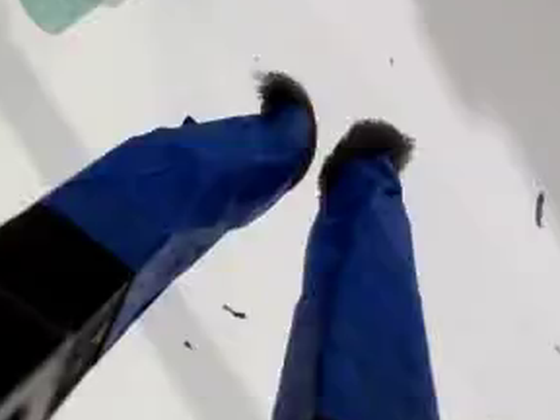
**Question:** Estimate how far from the lens the point at [496, 2] is.
1. 28.0 cm 2. 52.7 cm
**Answer:** 1

**Question:** I'd like the distance from the camera to the point at [481, 94].
1. 29.2 cm 2. 49.3 cm
**Answer:** 1

**Question:** Give me the range from the camera to the point at [525, 59].
1. 42.1 cm 2. 28.1 cm
**Answer:** 2

**Question:** Which is the closer of the two, the point at [490, 327] or the point at [244, 267]?
1. the point at [244, 267] 2. the point at [490, 327]
**Answer:** 2

**Question:** From the point at [481, 94], how far is the point at [193, 16]?
1. 6.2 cm 2. 11.3 cm
**Answer:** 2

**Question:** Work out how far the point at [244, 267] is from the point at [525, 59].
1. 14.1 cm 2. 4.2 cm 3. 7.7 cm
**Answer:** 1

**Question:** Based on this photo, what's the distance between the point at [490, 327] and the point at [80, 115]?
1. 10.0 cm 2. 18.8 cm
**Answer:** 2

**Question:** What is the distance between the camera and the point at [80, 115]?
1. 63.2 cm 2. 39.4 cm
**Answer:** 2

